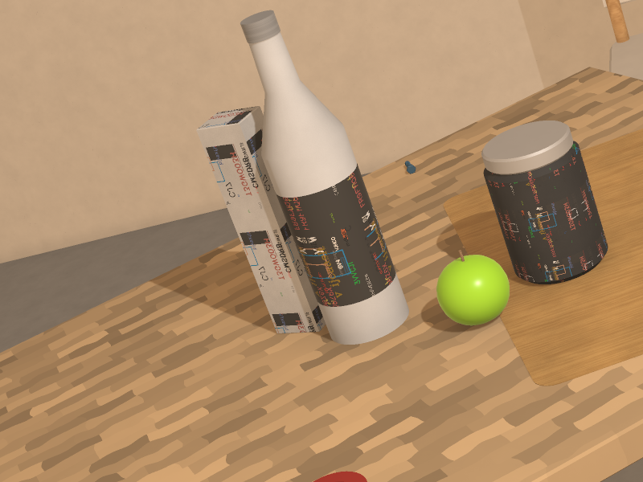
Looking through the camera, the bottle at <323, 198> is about 1.23 m away.
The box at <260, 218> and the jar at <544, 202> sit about 0.26 m from each other.
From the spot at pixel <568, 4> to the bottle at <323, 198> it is 2.80 m.
